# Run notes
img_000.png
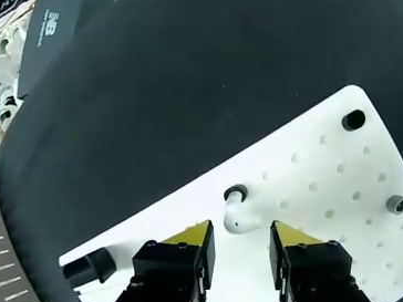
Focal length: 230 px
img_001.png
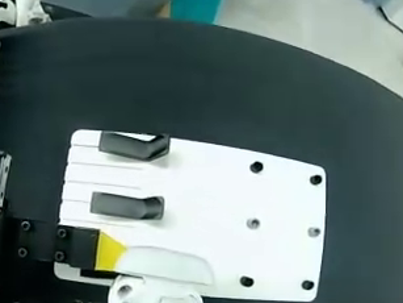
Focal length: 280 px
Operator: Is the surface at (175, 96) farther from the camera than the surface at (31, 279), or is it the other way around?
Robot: the surface at (175, 96)
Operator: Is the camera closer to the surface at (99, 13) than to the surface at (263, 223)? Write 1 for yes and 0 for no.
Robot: 0
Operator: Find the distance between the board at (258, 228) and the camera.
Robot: 0.285 metres
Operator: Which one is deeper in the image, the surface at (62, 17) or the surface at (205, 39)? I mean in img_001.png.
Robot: the surface at (62, 17)
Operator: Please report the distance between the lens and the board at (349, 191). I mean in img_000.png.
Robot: 0.115 metres
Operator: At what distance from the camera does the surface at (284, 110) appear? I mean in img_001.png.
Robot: 0.348 metres
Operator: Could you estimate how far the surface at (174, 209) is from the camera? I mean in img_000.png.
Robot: 0.148 metres
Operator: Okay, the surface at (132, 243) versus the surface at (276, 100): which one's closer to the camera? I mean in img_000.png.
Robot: the surface at (276, 100)
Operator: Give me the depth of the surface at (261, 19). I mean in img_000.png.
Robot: 0.141 metres
